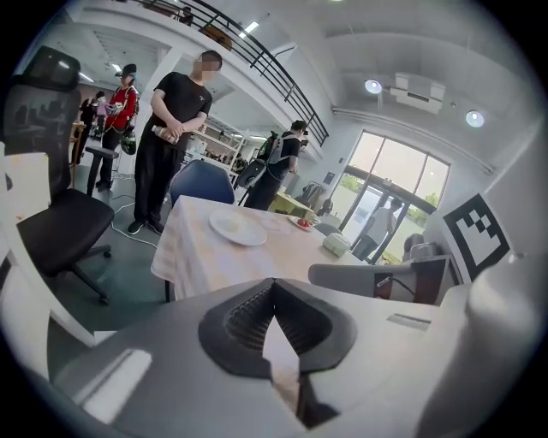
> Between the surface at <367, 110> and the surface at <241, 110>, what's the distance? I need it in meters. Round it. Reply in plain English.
Straight-line distance, the surface at <367, 110> to the surface at <241, 110>: 4.3 m.
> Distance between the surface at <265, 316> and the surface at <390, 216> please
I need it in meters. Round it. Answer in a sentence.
The estimated distance from the surface at <390, 216> to the surface at <265, 316> is 2.6 m.
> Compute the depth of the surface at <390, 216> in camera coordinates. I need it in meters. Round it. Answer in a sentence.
The camera sees the surface at <390, 216> at a depth of 1.7 m.
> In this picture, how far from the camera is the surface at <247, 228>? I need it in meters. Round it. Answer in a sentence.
The camera is separated from the surface at <247, 228> by 0.3 m.
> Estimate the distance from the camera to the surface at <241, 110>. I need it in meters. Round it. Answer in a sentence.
The distance between the lens and the surface at <241, 110> is 2.9 m.
